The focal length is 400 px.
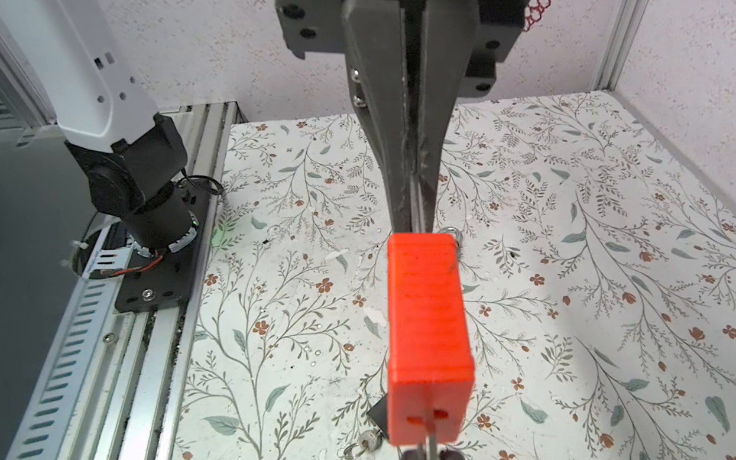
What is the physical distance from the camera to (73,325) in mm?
463

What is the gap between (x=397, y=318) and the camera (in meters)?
0.099

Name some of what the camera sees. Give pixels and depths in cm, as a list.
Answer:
- key (431, 447): 8.9 cm

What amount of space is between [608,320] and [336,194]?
0.381 metres

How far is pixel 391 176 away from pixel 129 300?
41.5 centimetres

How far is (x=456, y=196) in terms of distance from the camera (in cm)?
55.5

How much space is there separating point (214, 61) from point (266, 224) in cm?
33.4

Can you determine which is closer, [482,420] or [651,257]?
[482,420]

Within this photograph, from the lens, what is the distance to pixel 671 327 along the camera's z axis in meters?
0.382

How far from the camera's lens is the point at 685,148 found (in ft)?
1.987

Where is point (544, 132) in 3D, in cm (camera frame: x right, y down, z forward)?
(30.6, -15.7, 64.8)

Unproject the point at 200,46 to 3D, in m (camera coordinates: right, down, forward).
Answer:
(-0.258, -0.275, 0.707)

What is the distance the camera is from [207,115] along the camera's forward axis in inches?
29.35

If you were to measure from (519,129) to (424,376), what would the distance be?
65.4cm

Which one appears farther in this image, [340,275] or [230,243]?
[230,243]

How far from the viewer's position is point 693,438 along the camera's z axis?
1.009 ft

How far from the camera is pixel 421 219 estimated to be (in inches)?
5.99

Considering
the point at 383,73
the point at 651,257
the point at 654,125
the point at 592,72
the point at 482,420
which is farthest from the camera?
the point at 592,72
